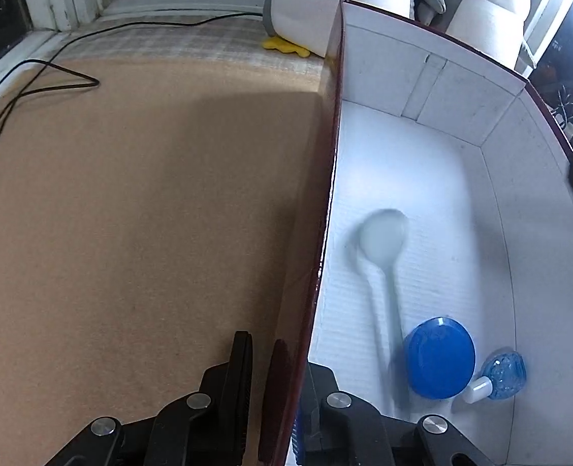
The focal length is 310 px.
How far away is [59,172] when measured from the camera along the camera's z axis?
200 mm

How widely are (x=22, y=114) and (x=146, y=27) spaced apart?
0.215 metres

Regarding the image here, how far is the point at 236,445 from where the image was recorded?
0.205ft

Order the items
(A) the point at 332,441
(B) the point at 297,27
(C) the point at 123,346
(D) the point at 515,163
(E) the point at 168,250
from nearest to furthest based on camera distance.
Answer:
(A) the point at 332,441, (C) the point at 123,346, (E) the point at 168,250, (D) the point at 515,163, (B) the point at 297,27

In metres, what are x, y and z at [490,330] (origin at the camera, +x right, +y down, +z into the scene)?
(0.150, 0.066, 0.183)

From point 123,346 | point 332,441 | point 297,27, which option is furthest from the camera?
point 297,27

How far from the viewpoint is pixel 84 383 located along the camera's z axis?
13.1cm

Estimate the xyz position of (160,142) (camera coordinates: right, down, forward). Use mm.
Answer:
(-98, -74, 225)

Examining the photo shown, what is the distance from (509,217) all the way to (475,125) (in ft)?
0.340

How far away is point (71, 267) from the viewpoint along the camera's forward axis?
165 millimetres

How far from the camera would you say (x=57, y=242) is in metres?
0.171

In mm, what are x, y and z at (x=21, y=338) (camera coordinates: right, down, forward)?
(-166, 62, 134)

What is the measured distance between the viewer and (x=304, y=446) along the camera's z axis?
6.3cm

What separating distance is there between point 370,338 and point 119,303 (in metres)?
0.149

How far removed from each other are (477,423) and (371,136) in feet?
0.783

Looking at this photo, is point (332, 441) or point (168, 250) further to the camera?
point (168, 250)

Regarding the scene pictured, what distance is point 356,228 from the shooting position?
20.5 cm

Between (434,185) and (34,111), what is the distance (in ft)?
1.328

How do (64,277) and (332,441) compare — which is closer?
(332,441)

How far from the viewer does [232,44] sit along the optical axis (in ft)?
1.060

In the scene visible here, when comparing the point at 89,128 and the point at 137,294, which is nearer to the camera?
the point at 137,294

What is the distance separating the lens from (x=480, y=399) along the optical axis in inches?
5.80

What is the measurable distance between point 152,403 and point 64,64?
41.2cm
